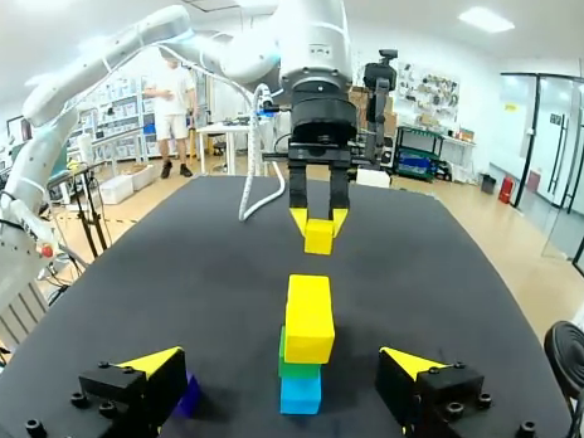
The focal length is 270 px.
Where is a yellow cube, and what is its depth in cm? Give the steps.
Location: (317, 229)
Edges: (319, 219), (319, 253)
Apparent span = 253 - 219 = 34 px
True span: about 4.0 cm
Depth = focal length * true span / apparent span = 270 * 4.0 / 34 = 31.8 cm
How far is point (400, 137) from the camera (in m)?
3.58
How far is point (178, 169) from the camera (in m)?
3.55
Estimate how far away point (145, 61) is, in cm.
318.7
